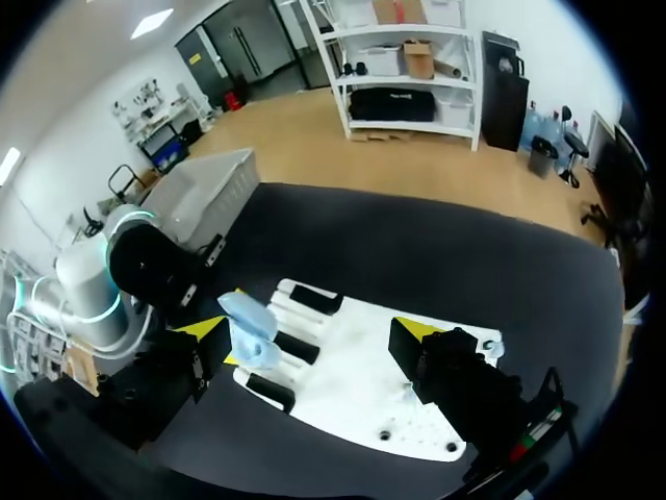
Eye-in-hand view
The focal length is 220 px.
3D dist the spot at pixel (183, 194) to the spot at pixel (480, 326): 74.0 centimeters
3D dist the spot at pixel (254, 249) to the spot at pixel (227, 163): 24.3 centimeters
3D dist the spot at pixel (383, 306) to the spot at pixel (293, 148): 201.5 centimeters
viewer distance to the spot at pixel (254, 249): 35.6 centimeters
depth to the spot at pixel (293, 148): 197.6 centimeters
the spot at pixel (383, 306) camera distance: 24.7 centimeters
